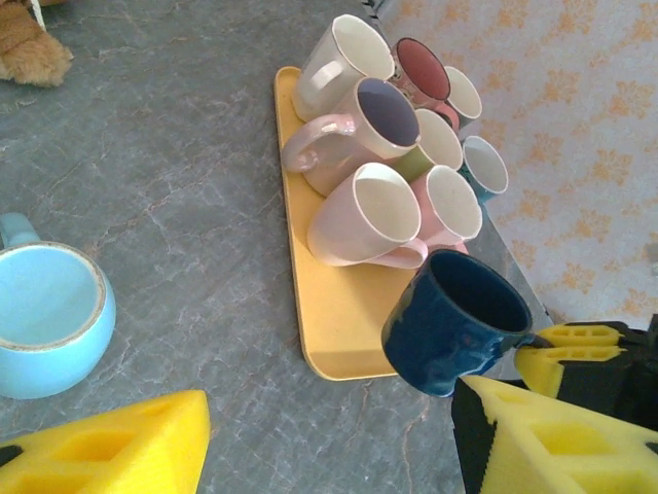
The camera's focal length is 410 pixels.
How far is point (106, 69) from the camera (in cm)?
38.2
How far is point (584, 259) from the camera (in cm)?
65.6
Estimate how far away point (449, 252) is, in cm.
31.8
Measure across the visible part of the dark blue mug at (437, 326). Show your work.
Physical size ≈ 11.5 cm
Endpoints: (386, 357), (508, 283)
Apparent size = sqrt((508 - 386)^2 + (357 - 283)^2) = 143 px
